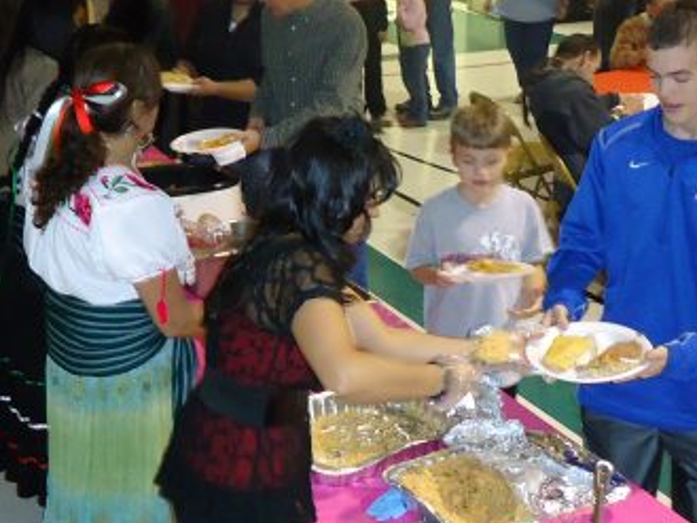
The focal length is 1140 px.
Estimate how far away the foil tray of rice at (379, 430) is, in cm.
278.3
